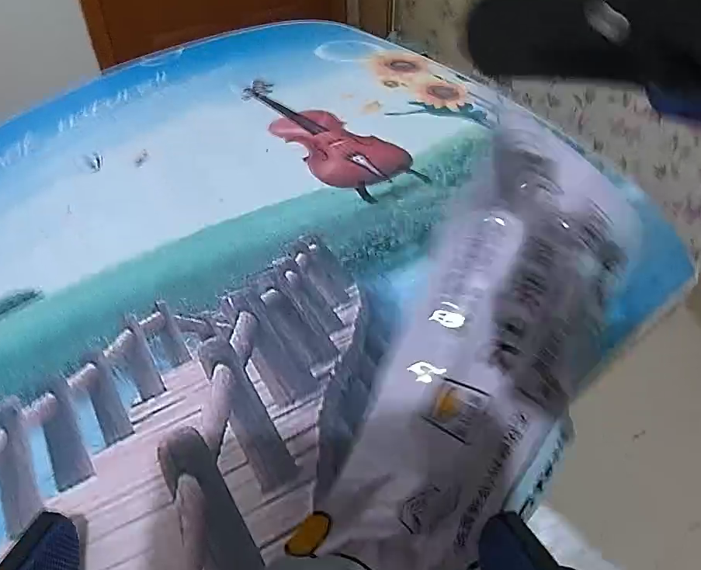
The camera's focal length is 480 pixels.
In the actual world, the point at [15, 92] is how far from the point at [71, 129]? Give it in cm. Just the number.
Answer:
138.0
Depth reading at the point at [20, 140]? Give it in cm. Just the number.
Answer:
24.5
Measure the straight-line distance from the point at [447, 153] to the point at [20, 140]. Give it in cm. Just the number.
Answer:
25.5
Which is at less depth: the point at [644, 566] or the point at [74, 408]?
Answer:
point at [74, 408]
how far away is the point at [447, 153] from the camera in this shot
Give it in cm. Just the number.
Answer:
21.3
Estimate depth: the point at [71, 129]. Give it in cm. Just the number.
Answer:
24.4
